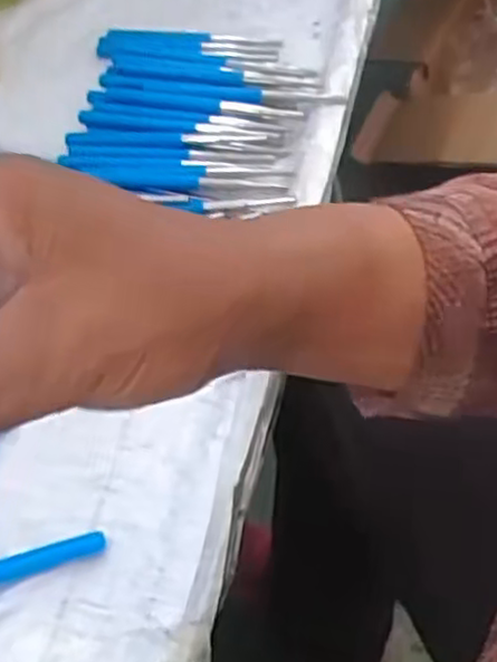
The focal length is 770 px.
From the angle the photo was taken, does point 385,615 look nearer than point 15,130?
No

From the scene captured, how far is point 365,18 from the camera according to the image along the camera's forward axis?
0.699m

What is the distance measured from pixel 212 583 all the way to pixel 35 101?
0.467 m

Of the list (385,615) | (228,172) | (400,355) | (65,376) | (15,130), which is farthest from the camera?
(385,615)

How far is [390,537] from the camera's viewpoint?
84.8 cm

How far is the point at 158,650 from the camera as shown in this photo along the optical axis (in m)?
0.411

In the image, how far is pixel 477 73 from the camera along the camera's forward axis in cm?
133.7

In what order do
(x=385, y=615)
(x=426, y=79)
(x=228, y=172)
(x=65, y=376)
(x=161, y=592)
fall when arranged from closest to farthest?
(x=65, y=376)
(x=161, y=592)
(x=228, y=172)
(x=385, y=615)
(x=426, y=79)

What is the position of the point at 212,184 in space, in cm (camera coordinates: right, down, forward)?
(-2.9, -11.8, 60.7)

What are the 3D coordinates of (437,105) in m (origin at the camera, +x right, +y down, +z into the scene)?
(0.316, -0.380, 1.271)

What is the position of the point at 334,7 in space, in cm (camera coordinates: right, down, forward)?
(8.5, -31.9, 73.2)

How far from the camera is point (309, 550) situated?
85.1 centimetres

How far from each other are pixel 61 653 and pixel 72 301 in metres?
0.318

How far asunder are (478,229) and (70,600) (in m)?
0.318

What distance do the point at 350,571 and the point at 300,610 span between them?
0.065 meters

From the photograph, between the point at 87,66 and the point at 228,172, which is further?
the point at 87,66

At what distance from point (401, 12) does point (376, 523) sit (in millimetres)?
1019

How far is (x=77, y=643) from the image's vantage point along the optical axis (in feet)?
1.454

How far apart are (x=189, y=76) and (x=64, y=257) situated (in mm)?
511

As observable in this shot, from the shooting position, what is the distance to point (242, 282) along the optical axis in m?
0.211

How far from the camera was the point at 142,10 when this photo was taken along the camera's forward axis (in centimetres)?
72.9

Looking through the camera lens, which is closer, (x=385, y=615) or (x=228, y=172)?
(x=228, y=172)

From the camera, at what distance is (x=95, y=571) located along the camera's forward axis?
46.2 centimetres
